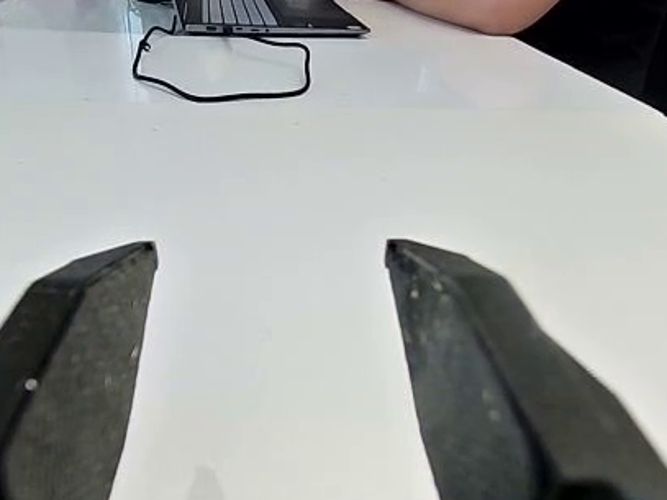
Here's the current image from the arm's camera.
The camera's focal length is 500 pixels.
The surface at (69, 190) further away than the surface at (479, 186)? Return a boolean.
False

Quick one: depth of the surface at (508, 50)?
Roughly 25.1 inches from the viewpoint.

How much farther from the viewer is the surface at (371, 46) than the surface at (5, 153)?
Close to 11.8 inches.

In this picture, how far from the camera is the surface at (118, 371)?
Its depth is about 3.2 inches.

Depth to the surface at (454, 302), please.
Looks like 3.0 inches.

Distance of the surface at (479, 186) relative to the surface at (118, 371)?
Close to 11.5 inches.

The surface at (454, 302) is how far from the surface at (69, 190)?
I'd say 10.6 inches.

